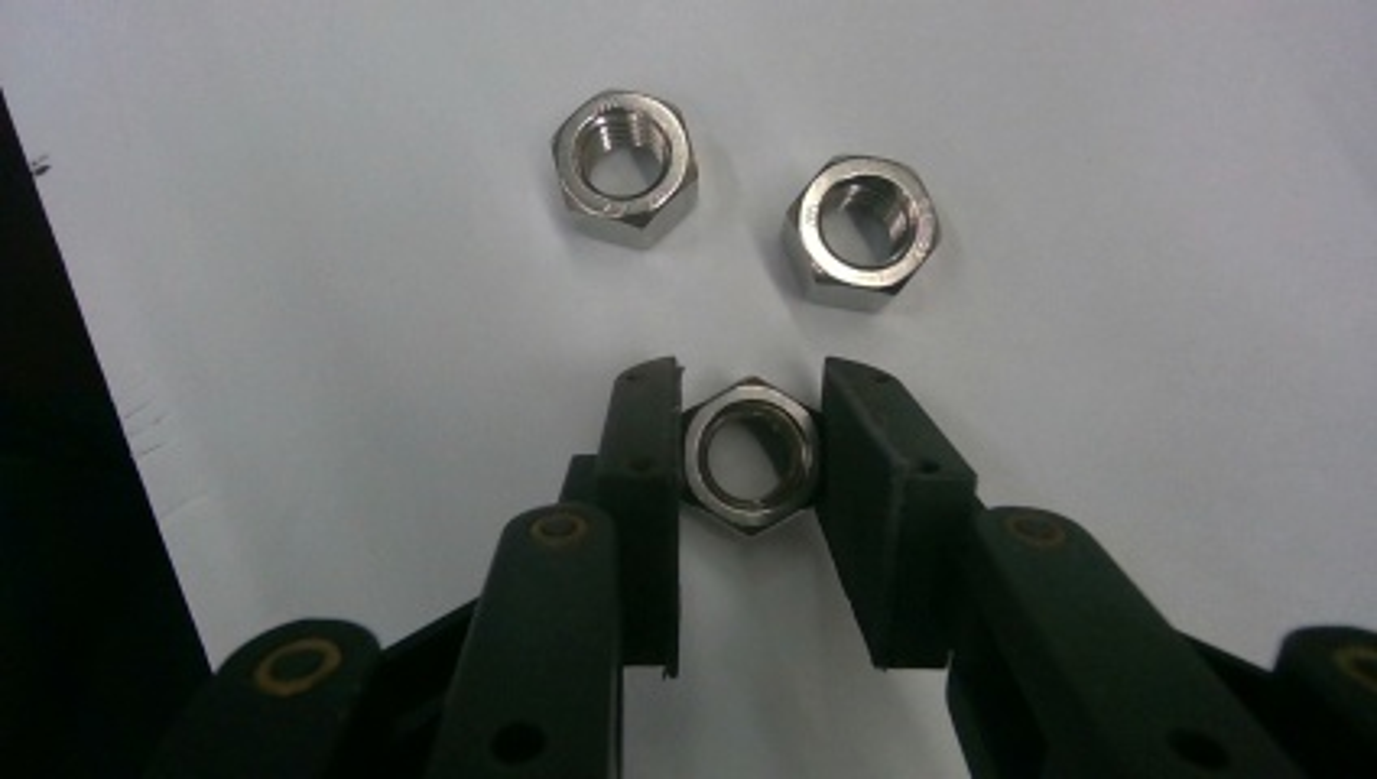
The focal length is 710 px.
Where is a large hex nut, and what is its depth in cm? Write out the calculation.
Position in the image: (625, 121)
Edge pixels: (607, 92), (646, 246)
Apparent size = sqrt((646 - 607)**2 + (246 - 92)**2) = 159 px
Real size ~ 2.4 cm
Depth = focal length * real size / apparent size = 710 * 2.4 / 159 = 10.7 cm
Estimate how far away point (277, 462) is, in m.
0.113
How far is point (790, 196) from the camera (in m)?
0.118
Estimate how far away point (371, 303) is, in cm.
11.6
